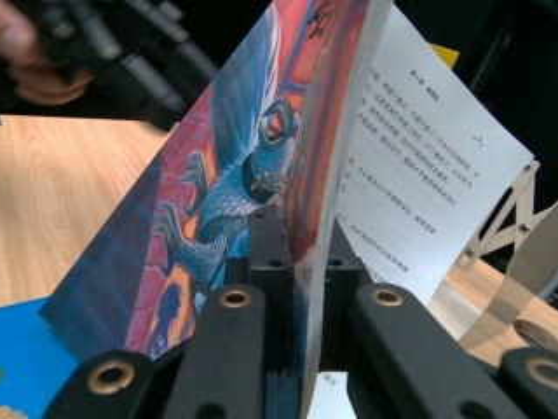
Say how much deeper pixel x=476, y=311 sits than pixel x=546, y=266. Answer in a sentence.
Measured from the camera, pixel x=476, y=311 sits behind pixel x=546, y=266 by 0.080m.
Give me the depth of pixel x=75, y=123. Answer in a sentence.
From where the picture was taken, pixel x=75, y=123 is about 0.520m away.
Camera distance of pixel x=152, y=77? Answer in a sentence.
In this image, the depth of pixel x=152, y=77 is roughly 0.198m.
